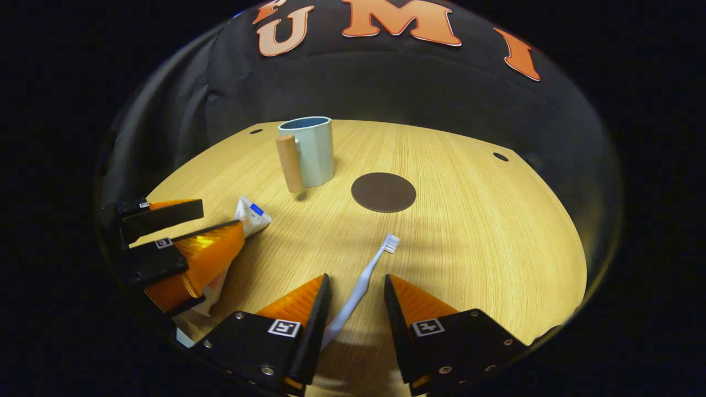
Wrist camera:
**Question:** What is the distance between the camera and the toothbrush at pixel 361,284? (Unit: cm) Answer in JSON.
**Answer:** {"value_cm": 13.7}

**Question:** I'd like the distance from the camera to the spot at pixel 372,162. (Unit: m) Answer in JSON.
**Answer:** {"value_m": 0.306}

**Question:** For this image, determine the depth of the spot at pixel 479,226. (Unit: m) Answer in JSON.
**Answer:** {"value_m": 0.181}

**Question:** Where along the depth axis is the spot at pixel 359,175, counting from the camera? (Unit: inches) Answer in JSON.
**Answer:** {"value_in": 10.8}

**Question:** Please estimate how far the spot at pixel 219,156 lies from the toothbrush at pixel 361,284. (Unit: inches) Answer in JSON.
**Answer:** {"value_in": 21.6}

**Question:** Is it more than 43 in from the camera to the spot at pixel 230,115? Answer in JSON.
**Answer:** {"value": false}

